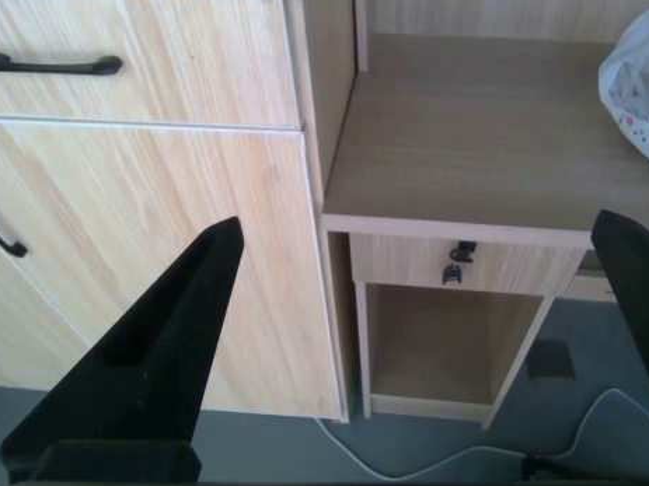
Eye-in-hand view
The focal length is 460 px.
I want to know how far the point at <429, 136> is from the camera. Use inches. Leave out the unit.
24.5
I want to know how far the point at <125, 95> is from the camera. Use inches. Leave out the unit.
18.2
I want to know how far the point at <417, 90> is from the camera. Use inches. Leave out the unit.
27.3
